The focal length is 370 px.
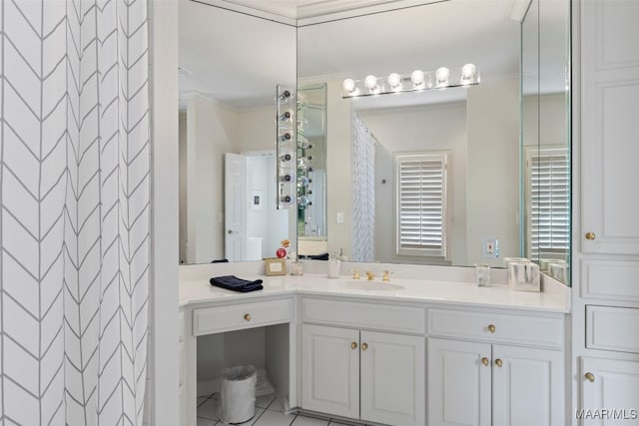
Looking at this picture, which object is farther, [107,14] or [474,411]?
[474,411]

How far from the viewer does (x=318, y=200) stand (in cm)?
284

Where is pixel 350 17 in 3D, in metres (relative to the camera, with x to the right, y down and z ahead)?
(0.23, -1.43, 2.71)

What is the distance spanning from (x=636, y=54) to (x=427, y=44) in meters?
1.26

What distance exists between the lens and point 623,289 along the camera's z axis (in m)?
1.62

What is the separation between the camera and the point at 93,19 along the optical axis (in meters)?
0.60

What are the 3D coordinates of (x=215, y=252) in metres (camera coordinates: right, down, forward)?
(-0.74, 0.28, 2.64)

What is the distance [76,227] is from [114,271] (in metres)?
0.09

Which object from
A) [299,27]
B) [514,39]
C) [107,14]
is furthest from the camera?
[299,27]

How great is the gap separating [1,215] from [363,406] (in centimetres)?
210

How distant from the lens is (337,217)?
2787 millimetres

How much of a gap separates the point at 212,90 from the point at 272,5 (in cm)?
77

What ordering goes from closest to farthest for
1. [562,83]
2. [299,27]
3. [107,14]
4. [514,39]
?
[107,14]
[562,83]
[514,39]
[299,27]

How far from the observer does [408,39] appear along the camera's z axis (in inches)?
103

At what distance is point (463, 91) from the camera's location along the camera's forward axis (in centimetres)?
250

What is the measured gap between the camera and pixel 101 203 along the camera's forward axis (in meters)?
0.60

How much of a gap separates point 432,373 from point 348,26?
2.38m

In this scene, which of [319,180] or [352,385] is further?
[319,180]

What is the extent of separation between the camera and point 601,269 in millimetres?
1661

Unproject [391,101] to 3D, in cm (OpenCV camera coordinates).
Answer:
(52, -80, 265)

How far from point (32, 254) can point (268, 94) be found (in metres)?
2.55

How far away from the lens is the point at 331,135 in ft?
9.32

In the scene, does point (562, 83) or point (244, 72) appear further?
point (244, 72)
